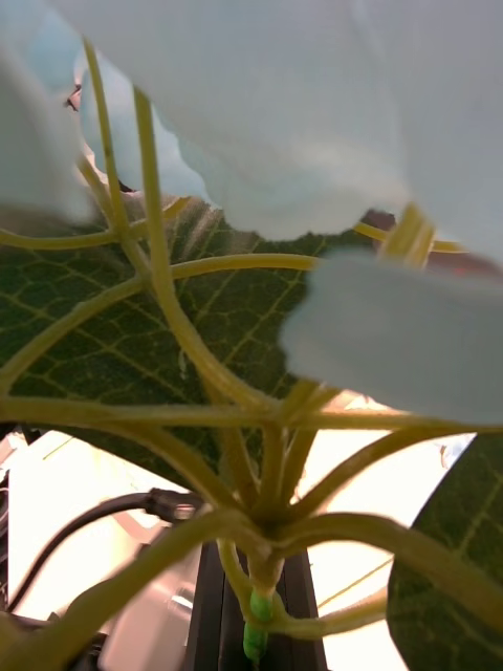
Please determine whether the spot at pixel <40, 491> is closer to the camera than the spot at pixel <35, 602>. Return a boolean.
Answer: False
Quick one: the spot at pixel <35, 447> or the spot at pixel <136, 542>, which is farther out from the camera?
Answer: The spot at pixel <35, 447>.
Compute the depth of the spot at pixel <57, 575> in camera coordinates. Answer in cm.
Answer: 59 centimeters.
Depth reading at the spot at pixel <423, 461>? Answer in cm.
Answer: 49 centimeters.
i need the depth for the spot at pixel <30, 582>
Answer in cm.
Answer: 59 centimeters.
